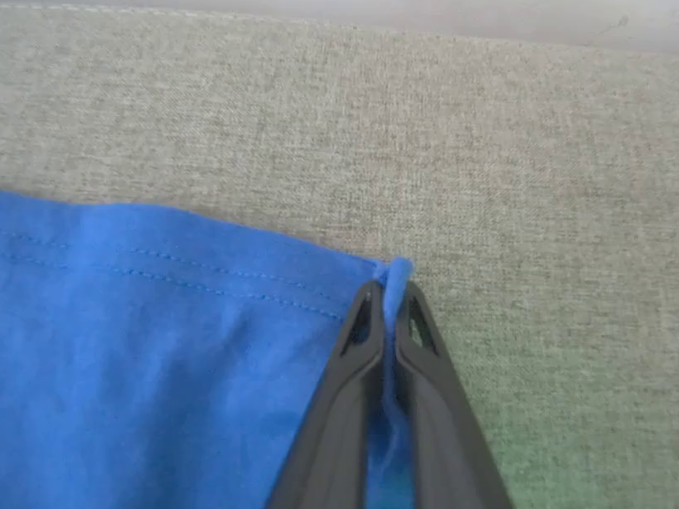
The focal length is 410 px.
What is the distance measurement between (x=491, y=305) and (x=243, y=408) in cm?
7.6

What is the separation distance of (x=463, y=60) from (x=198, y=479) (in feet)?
0.513

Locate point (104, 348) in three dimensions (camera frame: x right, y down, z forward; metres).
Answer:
(-0.067, 0.027, 0.125)

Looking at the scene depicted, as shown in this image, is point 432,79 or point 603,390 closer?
point 603,390

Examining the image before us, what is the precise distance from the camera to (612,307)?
0.116 m

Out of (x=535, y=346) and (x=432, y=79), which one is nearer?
(x=535, y=346)

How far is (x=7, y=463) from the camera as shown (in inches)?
4.75

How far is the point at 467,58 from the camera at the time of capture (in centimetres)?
14.1

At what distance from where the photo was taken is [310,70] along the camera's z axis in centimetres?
13.9

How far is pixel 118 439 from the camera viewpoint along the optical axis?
11.8cm

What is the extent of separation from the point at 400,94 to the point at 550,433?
11.3 centimetres

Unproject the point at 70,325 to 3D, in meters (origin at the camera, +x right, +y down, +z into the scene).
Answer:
(-0.079, 0.021, 0.129)

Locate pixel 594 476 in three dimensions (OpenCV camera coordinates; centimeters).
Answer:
(6.9, 6.1, 10.4)

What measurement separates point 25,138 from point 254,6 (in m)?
0.154

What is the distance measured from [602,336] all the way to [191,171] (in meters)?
0.135

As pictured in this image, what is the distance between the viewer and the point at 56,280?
132 millimetres

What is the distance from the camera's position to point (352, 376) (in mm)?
76

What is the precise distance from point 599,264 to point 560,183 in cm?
2.9

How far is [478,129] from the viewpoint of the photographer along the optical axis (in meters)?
0.130

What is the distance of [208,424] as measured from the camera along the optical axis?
12.1 centimetres

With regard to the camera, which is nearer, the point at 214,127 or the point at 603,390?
the point at 603,390
